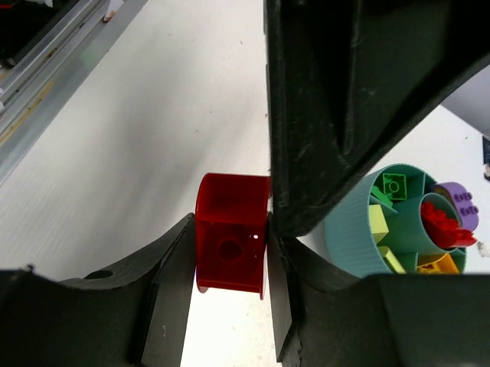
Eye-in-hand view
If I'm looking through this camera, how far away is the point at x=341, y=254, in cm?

33.7 centimeters.

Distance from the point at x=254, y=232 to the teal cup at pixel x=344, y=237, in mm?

229 millimeters.

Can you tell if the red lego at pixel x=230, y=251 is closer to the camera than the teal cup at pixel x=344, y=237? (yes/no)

Yes.

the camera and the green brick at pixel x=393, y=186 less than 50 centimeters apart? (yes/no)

Yes.

